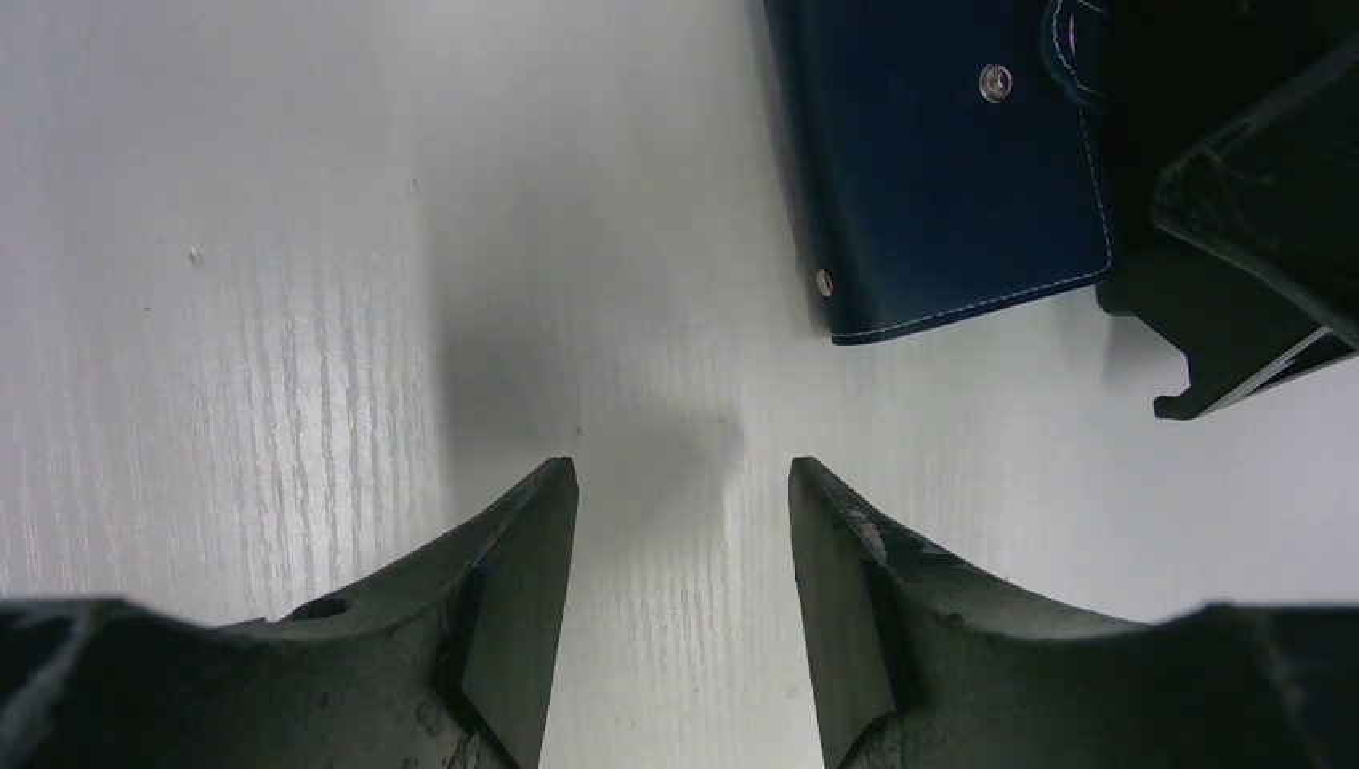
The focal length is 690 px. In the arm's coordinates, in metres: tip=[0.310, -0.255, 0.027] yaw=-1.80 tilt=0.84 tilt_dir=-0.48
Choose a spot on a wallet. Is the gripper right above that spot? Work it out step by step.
Wallet: pixel (941, 92)
Spot straight below the gripper: (662, 459)
Offset right in the picture ≈ 0.061 m
Offset up in the picture ≈ 0.084 m
Picture right, in the arm's axes = (cos(yaw), sin(yaw)) = (cos(-1.80), sin(-1.80)) = (-0.227, -0.974)
Picture up, in the arm's axes = (-sin(yaw), cos(yaw)) = (0.974, -0.227)
Move = offset right × picture right + offset up × picture up = 0.061 × (-0.227, -0.974) + 0.084 × (0.974, -0.227) = (0.068, -0.078) m
Target = tip + move = (0.310, -0.255) + (0.068, -0.078) = (0.378, -0.333) m
Distance to move = √(0.068² + (-0.078)²) = 0.103 m
Lined up (within 0.02 m)? 0.103 ≥ 0.02, so no
